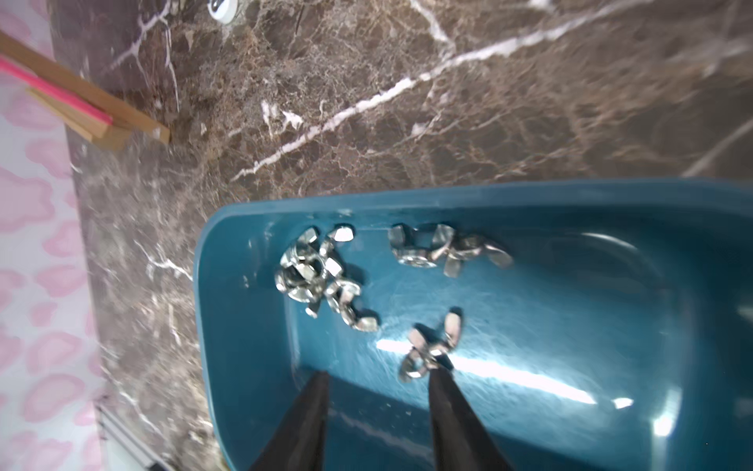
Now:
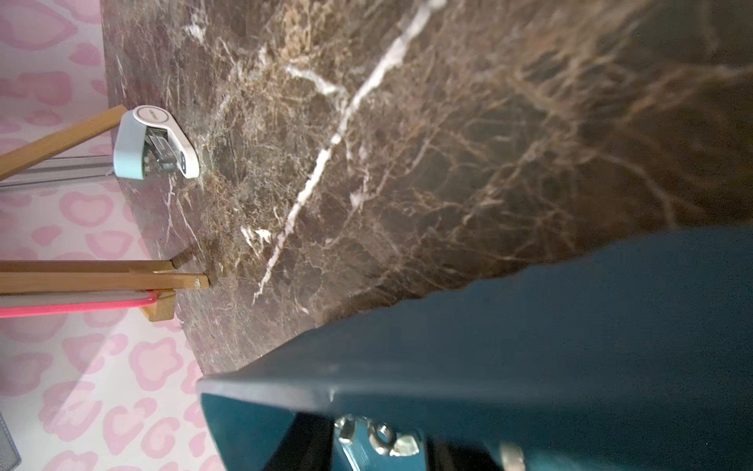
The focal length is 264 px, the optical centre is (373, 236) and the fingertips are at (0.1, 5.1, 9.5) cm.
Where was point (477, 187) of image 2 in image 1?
[515, 159]
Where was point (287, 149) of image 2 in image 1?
[369, 59]
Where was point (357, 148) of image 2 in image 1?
[440, 93]
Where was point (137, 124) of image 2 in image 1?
out of view
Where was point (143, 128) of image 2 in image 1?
out of view
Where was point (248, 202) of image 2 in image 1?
[289, 81]
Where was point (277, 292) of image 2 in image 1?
[278, 177]
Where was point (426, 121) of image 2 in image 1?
[504, 102]
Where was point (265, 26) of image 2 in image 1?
out of view
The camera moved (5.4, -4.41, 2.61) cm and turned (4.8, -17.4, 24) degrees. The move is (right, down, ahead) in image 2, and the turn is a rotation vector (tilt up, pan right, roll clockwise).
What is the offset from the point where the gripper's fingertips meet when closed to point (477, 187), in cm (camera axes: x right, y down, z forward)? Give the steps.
Same point in image 1: (515, 159)
Lens distortion: small
Without the rotation = (515, 159) rotated by (-4.8, 17.4, -24) degrees = (579, 89)
Shift in x = 579 - 477 = 102 px
Pixels from centre = 579 - 373 = 206 px
Depth = (focal length · move right - pixels from centre · move ahead) / shift = (264 · 5.4 - 206 · 2.61) / 102 = (1425.6 - 537.66) / 102 = 887.94 / 102 = 8.7 cm
Right of the camera = (x - centre x) · depth / focal length = (477 - 373) · 8.7 / 264 = 3.4 cm
Down from the camera = (y - centre y) · depth / focal length = (187 - 236) · 8.7 / 264 = -1.6 cm
Offset = (right, down, depth) - fingertips = (3.4, -1.6, 8.7) - (0.1, 5.1, 9.5) = (3.3, -6.7, -0.8) cm
Between the fingers? no
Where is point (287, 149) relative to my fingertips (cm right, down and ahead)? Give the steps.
Same point in image 1: (369, 59)
Lens distortion: small
Without the rotation = (369, 59) rotated by (-4.8, 17.4, -24) degrees = (382, 89)
Shift in x = 382 - 287 = 95 px
Pixels from centre = 382 - 373 = 9 px
Depth = (focal length · move right - pixels from centre · move ahead) / shift = (264 · 5.4 - 9 · 2.61) / 95 = (1425.6 - 23.49) / 95 = 1402.11 / 95 = 14.8 cm
Right of the camera ≈ -4.8 cm
Down from the camera ≈ -4.5 cm
Offset = (right, down, depth) - fingertips = (-4.8, -4.5, 14.8) - (0.1, 5.1, 9.5) = (-4.9, -9.6, 5.3) cm
Between the fingers? no
